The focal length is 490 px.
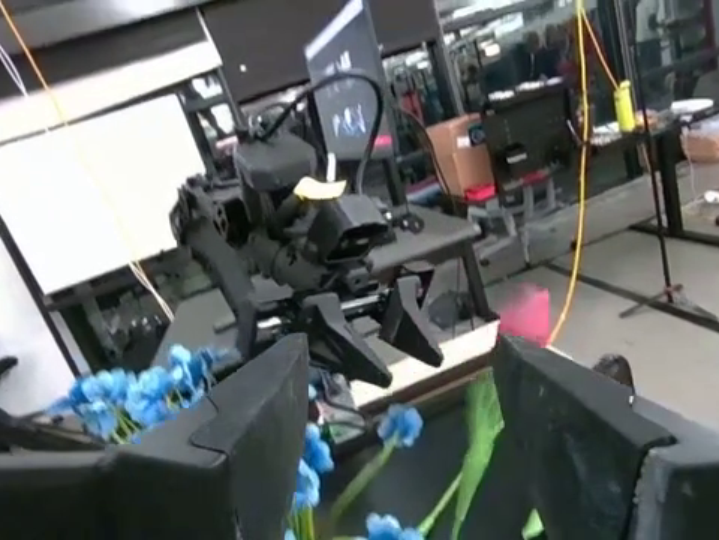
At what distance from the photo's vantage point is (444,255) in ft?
3.46

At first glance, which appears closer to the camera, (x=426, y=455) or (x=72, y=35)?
(x=426, y=455)

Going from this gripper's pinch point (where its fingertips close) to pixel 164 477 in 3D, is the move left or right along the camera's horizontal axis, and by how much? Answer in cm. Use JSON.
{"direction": "left", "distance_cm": 2.9}

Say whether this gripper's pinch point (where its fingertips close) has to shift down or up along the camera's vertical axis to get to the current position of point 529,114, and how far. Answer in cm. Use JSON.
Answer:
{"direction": "up", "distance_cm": 75.1}

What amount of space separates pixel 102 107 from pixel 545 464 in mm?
3444

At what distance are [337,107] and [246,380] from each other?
4.130 feet

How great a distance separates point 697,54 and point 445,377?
4.59m

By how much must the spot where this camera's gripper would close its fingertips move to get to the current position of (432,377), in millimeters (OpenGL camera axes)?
(106, -154, -677)

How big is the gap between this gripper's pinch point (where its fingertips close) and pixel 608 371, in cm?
62.3

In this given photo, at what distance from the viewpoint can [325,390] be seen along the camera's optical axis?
2.630 ft

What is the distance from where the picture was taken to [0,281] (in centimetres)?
299.1

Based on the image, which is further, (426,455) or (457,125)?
(457,125)

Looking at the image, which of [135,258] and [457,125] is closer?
[457,125]

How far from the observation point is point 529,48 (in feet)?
11.81

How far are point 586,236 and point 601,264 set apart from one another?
0.52 metres

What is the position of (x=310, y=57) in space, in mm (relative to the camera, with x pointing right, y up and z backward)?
(-135, 593, -1363)

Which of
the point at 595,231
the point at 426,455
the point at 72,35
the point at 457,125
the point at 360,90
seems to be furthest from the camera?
the point at 595,231

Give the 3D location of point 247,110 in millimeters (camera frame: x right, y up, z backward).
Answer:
(-727, 1042, -3187)

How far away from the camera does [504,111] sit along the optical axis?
7.416 feet

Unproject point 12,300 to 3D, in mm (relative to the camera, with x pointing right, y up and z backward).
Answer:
(-2160, -192, -3037)

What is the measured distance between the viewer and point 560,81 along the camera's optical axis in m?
2.26

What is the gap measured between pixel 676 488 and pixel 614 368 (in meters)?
0.67

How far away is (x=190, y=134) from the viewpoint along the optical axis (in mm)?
2978

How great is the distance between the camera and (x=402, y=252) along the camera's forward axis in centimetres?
105.8

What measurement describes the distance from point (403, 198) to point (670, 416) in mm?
1478

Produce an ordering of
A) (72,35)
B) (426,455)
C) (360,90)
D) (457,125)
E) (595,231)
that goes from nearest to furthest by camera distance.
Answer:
(426,455) → (360,90) → (457,125) → (72,35) → (595,231)

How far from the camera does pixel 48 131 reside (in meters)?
2.79
